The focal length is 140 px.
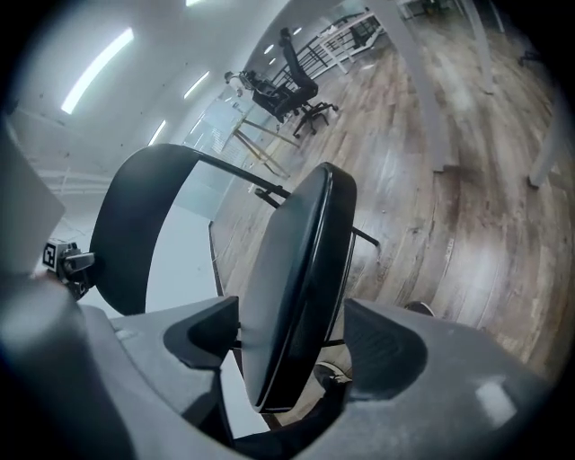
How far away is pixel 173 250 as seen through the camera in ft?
6.128

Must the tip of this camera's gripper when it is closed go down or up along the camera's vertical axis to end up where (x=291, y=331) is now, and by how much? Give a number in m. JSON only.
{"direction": "down", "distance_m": 0.033}

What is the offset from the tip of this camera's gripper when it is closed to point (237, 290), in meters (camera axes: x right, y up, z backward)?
(-0.551, -0.584, -1.232)

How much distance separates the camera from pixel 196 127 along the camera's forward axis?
11.265 feet

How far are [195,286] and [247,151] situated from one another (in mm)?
4967

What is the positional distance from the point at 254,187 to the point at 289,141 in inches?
38.46

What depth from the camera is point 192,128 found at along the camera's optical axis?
11.092 feet

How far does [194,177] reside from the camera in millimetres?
3938

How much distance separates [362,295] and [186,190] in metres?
5.414

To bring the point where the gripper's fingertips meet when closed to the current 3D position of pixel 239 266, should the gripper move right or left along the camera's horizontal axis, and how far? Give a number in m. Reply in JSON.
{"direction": "left", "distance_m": 0.581}

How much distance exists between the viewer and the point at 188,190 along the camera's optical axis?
394.0 cm

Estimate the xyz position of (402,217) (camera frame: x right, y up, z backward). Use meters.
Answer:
(0.501, 0.061, -0.493)

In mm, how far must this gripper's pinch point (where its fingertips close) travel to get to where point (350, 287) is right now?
587

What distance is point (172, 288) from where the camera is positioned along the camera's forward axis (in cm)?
116.1

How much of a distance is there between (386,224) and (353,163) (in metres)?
0.503

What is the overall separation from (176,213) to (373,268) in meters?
5.151

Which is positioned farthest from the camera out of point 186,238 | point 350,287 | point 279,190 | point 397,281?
point 186,238

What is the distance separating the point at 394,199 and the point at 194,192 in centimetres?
534.9

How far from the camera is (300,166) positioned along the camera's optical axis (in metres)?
1.301

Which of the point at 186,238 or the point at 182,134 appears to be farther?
the point at 182,134

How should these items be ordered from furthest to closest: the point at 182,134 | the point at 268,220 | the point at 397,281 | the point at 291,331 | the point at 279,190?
the point at 182,134, the point at 268,220, the point at 397,281, the point at 279,190, the point at 291,331

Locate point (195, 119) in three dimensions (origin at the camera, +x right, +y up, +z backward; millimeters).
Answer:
(-3263, 3884, -3319)

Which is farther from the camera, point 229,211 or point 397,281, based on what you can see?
point 229,211

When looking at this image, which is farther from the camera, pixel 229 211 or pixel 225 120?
pixel 225 120

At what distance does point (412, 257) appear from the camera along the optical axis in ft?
1.376

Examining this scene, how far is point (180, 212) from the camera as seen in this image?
12.783 feet

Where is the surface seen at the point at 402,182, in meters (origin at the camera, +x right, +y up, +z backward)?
(0.554, 0.241, -0.531)
